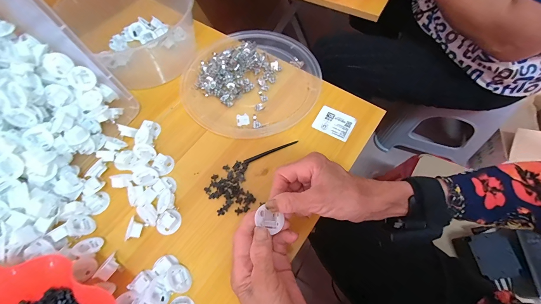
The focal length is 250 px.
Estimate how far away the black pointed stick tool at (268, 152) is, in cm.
38.4
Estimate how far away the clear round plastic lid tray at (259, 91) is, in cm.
45.6
